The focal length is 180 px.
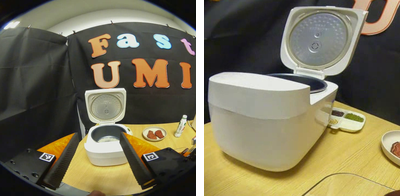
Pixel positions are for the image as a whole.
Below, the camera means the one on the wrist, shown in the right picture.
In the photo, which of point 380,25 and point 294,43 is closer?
point 294,43

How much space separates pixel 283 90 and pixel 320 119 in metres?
0.176

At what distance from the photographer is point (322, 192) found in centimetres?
25.7

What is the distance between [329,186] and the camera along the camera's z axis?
0.272 m

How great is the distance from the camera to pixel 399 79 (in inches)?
24.88

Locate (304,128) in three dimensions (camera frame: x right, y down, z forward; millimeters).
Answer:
(4, 57, 300)

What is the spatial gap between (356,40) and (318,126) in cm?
25.6

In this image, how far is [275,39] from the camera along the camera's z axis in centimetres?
109.4

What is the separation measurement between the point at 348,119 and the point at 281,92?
1.303 feet

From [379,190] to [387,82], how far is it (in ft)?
1.798

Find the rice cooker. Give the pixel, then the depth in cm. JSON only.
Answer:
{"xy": [263, 120], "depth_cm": 25.3}

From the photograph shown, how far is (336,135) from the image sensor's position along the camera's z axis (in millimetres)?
487

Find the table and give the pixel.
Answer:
[220,185]

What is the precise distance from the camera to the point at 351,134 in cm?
49.5

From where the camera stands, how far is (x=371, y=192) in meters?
0.246

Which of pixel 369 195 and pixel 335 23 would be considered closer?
pixel 369 195

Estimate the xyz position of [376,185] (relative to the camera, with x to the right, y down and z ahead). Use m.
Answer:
(0.127, 0.184, 0.267)

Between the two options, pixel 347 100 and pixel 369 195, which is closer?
pixel 369 195

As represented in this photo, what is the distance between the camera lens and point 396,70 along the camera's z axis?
641mm
